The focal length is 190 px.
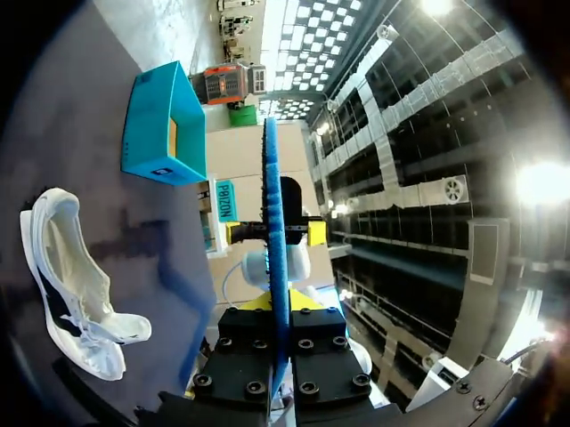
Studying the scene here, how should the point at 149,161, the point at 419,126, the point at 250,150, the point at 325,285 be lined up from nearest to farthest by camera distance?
the point at 149,161 < the point at 325,285 < the point at 250,150 < the point at 419,126

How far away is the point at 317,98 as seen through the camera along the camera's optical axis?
23.669 feet

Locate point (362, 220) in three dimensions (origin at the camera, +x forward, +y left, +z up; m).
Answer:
(6.594, -2.933, -0.076)

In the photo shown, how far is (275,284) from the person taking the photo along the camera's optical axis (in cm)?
7.9

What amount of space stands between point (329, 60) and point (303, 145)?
576.6 cm

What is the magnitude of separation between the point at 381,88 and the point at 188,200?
6448 millimetres

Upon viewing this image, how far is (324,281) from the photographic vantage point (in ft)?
7.365

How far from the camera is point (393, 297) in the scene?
4.972 metres

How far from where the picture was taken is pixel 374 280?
19.279 feet

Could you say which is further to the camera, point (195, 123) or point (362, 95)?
point (362, 95)

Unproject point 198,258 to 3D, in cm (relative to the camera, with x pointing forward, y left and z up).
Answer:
(83.0, 41.0, -19.5)

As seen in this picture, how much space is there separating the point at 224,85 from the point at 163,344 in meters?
3.744

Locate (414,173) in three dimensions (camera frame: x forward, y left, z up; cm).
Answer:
(420.7, -365.3, 125.7)

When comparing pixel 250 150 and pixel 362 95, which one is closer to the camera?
pixel 250 150

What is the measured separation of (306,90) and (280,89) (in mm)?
1185

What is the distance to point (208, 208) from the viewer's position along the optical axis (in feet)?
5.934

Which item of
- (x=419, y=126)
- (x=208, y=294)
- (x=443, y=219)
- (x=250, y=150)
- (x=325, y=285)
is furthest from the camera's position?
(x=419, y=126)

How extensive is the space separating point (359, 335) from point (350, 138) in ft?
25.859

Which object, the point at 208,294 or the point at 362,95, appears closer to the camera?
the point at 208,294

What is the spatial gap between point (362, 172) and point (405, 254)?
10.672 ft

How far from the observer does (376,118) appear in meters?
4.851

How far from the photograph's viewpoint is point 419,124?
11.923ft

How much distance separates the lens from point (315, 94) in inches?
279.26
